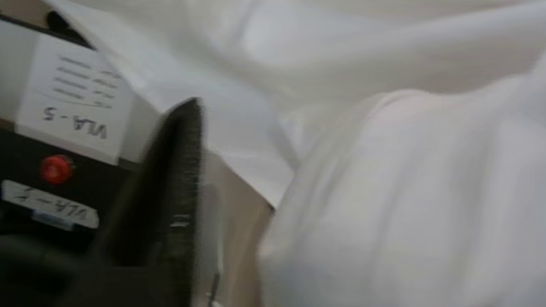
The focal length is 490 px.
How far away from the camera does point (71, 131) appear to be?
0.476 metres

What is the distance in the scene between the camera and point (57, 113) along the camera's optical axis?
1.554ft

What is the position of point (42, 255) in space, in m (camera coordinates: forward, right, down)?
(0.549, -0.266, 0.117)

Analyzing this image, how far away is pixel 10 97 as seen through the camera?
0.474 metres

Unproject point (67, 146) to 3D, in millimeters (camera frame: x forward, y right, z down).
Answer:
(480, -208, -7)

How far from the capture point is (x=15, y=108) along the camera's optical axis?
0.476 meters

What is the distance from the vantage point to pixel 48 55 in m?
0.463

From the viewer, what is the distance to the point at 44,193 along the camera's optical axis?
1.617 feet

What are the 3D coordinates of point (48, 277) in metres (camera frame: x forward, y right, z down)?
(0.553, -0.260, 0.143)

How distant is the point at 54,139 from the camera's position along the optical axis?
1.572 ft

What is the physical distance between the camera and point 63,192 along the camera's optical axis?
1.611 feet

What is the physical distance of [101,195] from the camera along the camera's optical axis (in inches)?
19.30
